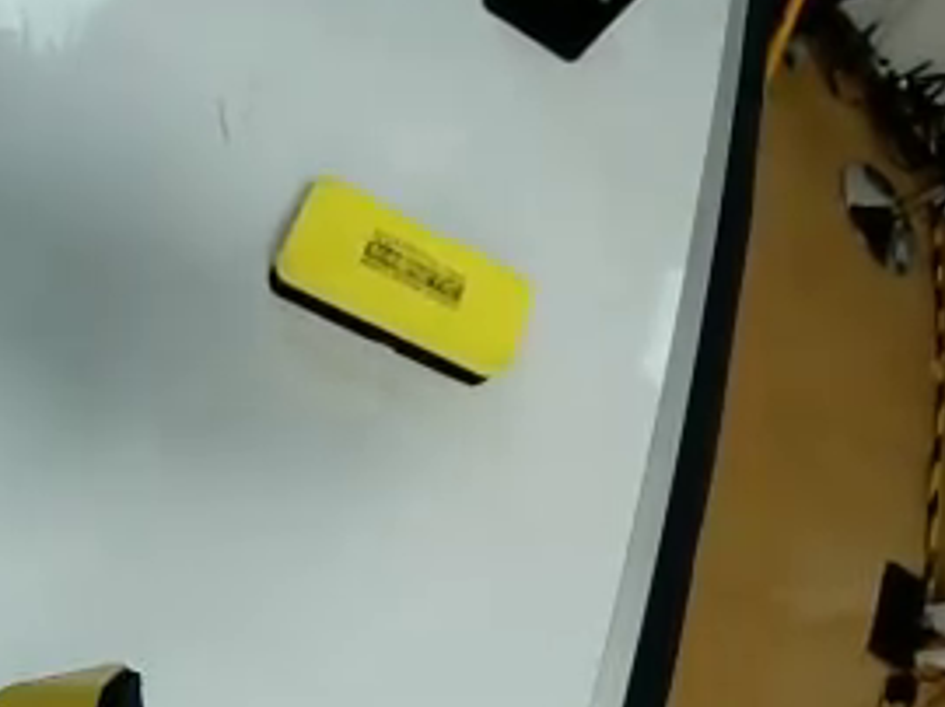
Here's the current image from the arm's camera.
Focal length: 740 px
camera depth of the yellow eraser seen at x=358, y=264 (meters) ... 0.293
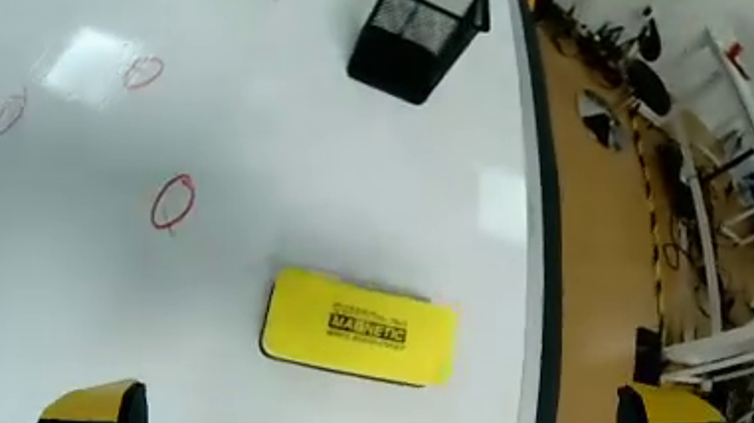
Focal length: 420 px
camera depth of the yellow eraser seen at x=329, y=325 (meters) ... 0.215
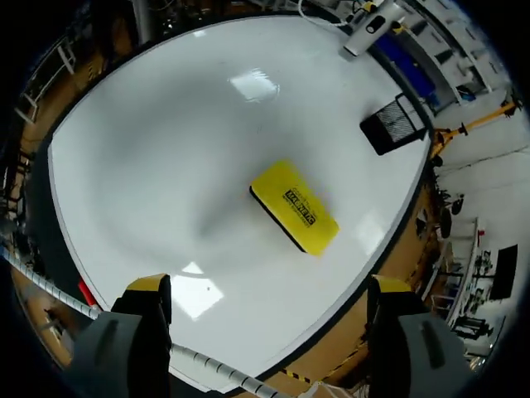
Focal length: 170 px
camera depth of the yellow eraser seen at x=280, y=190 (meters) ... 0.185
